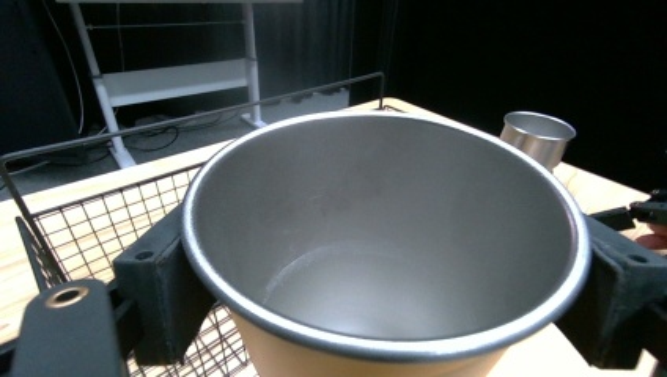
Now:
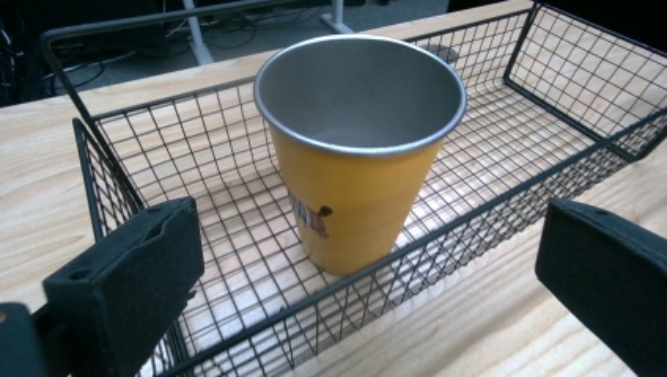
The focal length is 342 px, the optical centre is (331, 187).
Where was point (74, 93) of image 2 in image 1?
[19, 197]
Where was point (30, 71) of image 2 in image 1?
out of view
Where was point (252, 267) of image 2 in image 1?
hidden
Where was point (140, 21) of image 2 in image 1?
[78, 142]
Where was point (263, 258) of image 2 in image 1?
hidden
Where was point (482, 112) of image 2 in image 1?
hidden
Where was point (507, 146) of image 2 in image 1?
hidden
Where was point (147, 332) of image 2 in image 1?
on the gripper
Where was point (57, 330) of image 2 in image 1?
on the gripper
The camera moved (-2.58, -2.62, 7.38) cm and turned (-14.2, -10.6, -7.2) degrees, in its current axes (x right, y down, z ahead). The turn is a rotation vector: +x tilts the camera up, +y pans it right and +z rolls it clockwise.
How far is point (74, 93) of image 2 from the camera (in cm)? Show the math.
In image 1: (19, 197)
Lens distortion: small
Corrected for the turn = (19, 197) rotated by (14.2, 10.6, 7.2) degrees = (117, 83)
Shift in x = 117 - 74 = 43 px
Pixels from centre = 117 - 331 = -214 px
Depth = (focal length × move right - pixels from centre × move ahead) / shift = (342 × (-2.58) - (-214) × 7.38) / 43 = (-882.36 - (-1579.32)) / 43 = 696.96 / 43 = 16.2 cm
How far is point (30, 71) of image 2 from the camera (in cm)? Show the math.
In image 1: out of view, so can't triangulate
Estimated depth ≈ 133.3 cm
